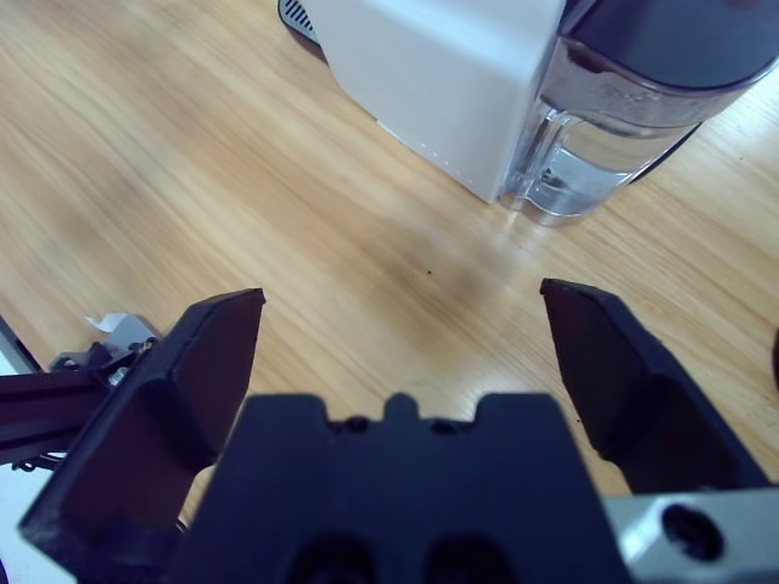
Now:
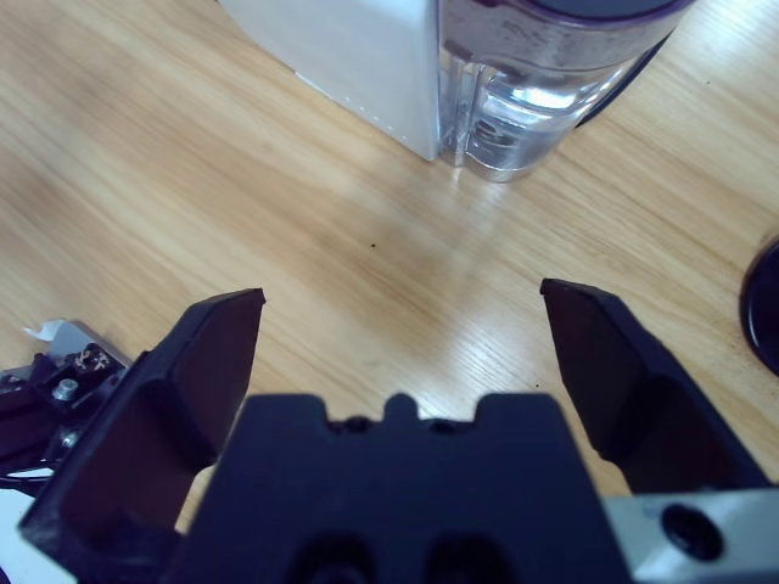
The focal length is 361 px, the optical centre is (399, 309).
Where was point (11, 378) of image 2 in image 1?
[67, 362]
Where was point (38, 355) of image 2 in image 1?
[95, 344]
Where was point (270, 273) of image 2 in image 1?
[330, 288]
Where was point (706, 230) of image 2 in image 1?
[741, 287]
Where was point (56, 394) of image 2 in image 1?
[112, 380]
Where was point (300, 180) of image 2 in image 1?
[368, 209]
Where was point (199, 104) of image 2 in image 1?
[287, 137]
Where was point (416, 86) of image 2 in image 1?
[502, 134]
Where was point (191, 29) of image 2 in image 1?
[289, 76]
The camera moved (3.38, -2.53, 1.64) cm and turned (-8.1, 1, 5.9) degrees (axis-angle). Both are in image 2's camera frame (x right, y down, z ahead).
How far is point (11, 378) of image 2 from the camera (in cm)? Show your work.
Match in image 1: (67, 362)
Lens distortion: too large to triangulate
Depth by eye ~ 27.6 cm
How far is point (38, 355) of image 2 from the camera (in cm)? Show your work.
Match in image 1: (95, 344)
Lens distortion: too large to triangulate
Depth by eye ~ 29.7 cm
